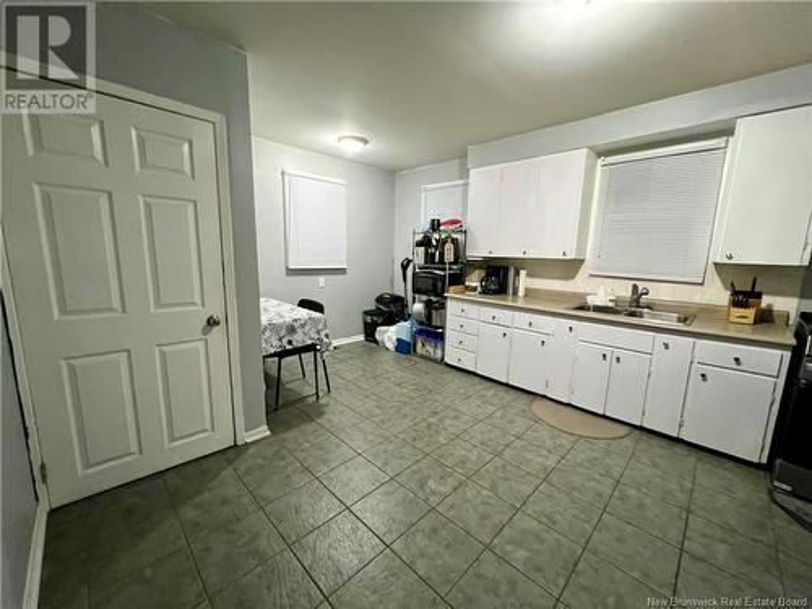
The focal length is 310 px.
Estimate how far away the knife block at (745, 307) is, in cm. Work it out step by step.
Endpoints: (727, 306), (761, 306)
Physical size ≈ 24.7 cm
Apparent size = 761 − 727 = 34 px
Depth = focal length × physical size / apparent size = 310 × 24.7 / 34 = 225.2 cm
